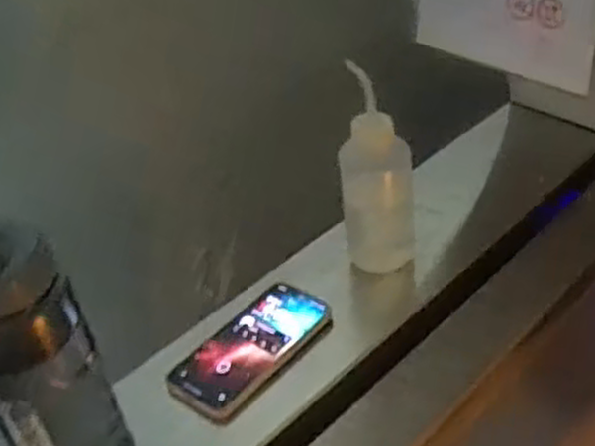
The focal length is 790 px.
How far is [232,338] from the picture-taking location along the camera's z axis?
75.9cm

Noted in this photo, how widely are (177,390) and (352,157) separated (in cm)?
27.0

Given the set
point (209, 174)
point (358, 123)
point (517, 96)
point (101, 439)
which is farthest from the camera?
point (209, 174)

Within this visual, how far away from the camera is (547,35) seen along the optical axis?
0.752m

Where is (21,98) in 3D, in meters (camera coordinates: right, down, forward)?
(-0.373, -0.169, 1.126)

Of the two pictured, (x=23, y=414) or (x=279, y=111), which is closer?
(x=23, y=414)

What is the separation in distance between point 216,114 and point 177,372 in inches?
29.30

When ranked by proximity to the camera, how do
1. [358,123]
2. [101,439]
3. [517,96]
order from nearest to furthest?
[101,439]
[358,123]
[517,96]

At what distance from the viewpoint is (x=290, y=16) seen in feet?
4.679

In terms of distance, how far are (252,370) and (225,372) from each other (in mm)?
25

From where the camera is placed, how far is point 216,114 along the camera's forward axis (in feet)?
4.618

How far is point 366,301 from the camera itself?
2.754 ft

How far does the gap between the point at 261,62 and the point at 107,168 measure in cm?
36.9

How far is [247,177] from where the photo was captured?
1.503 meters

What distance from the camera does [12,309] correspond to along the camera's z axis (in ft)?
1.861

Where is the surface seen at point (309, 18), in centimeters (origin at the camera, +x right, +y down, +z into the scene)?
(2.3, -37.4, 145.4)

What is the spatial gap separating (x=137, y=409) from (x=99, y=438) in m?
0.055

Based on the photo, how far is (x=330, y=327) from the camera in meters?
0.772

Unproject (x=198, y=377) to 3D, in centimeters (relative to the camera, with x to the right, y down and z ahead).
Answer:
(-9.0, 14.1, 73.1)

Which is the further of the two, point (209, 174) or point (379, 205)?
point (209, 174)

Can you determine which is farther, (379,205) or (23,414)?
(379,205)

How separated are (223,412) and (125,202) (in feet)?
2.094

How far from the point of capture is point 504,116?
1063 millimetres
